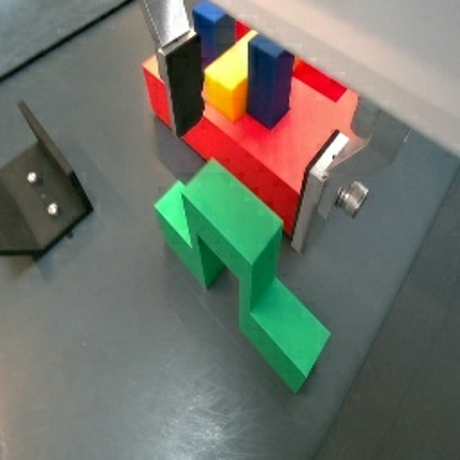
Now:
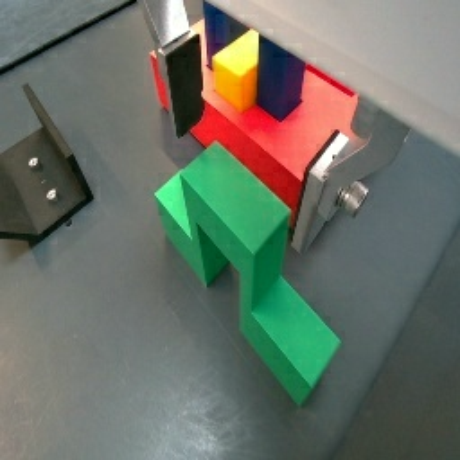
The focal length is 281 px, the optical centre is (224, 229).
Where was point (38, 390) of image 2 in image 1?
[53, 398]
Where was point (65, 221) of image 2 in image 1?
[67, 234]
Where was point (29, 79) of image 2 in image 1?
[21, 96]
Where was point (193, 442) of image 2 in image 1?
[200, 434]
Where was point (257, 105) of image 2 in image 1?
[248, 114]
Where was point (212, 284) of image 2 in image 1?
[212, 287]
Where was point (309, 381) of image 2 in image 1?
[304, 372]
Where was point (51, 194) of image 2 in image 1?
[52, 209]
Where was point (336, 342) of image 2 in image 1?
[327, 334]
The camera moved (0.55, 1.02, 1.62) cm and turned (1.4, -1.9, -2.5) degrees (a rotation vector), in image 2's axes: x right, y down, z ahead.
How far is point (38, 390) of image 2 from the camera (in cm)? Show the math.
Same point in image 1: (53, 398)
Lens distortion: small, but non-square pixels can throw off triangulation
Depth by eye ≈ 21.2 cm
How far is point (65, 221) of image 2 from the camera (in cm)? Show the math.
Same point in image 1: (67, 234)
Lens distortion: small
With the camera's turn undone = (67, 234) rotated by (-1.4, 1.9, 2.5) degrees = (79, 234)
Disparity in x = 79 - 65 = 14 px
Pixels from centre = 79 - 224 = -145 px
Depth = (focal length · move right - pixels from centre · move ahead) / disparity = (281 · 0.55 - (-145) · 1.62) / 14 = (154.55 - (-234.9)) / 14 = 389.45 / 14 = 27.8 cm
